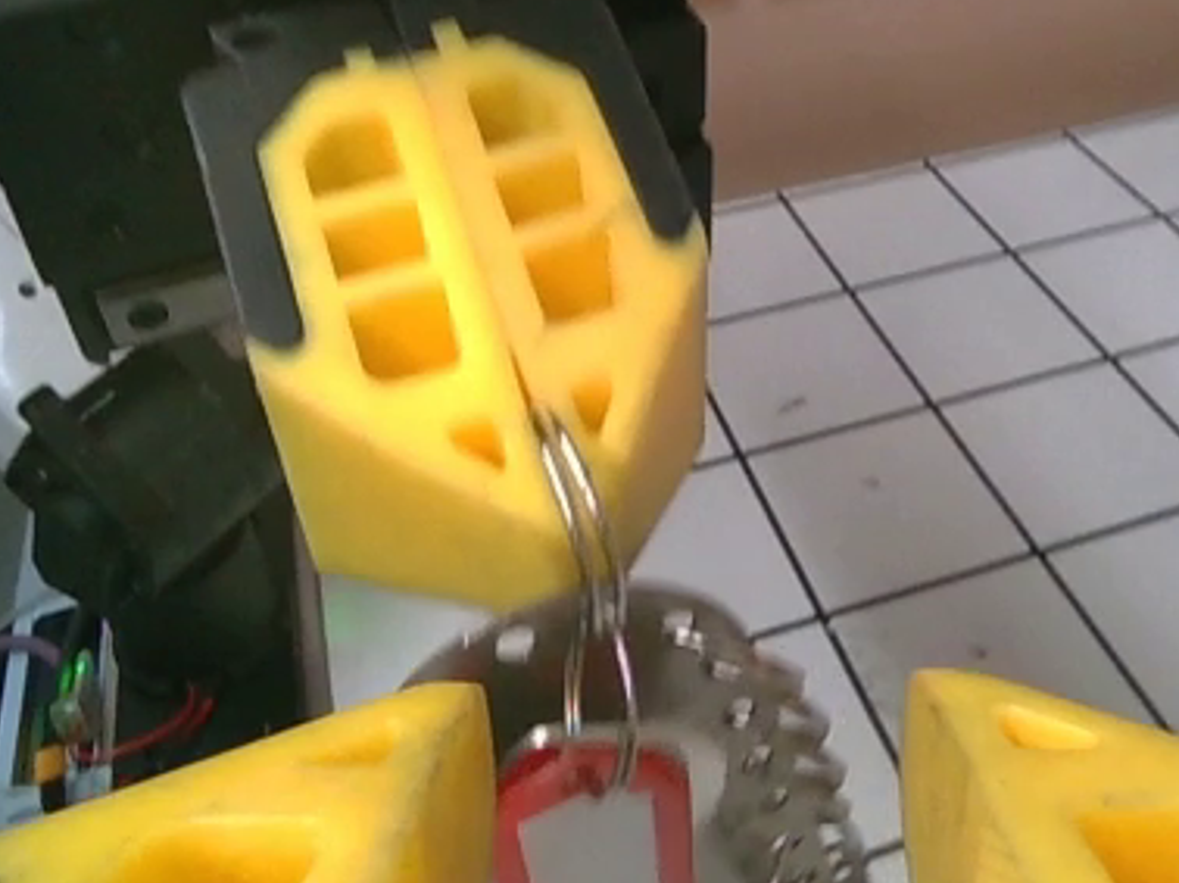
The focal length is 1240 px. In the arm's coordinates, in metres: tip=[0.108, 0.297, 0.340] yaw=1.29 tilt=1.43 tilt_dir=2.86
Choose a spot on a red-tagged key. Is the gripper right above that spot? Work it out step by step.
Red-tagged key: pixel (591, 853)
Spot straight below the gripper: below the image
Gap right in the image ≈ -0.010 m
Gap up in the image ≈ 0.011 m
Image right, in the arm's axes = (cos(yaw), sin(yaw)) = (cos(1.29), sin(1.29)) = (0.277, 0.961)
Image up, in the arm's axes = (-sin(yaw), cos(yaw)) = (-0.961, 0.277)
Move = gap right × image right + gap up × image up = -0.010 × (0.277, 0.961) + 0.011 × (-0.961, 0.277) = (-0.013, -0.007) m
New position = tip + move = (0.108, 0.297) + (-0.013, -0.007) = (0.095, 0.290) m
Distance to move = √((-0.013)² + (-0.007)²) = 0.015 m
Lined up (within 0.02 m)? 0.015 < 0.02, so yes
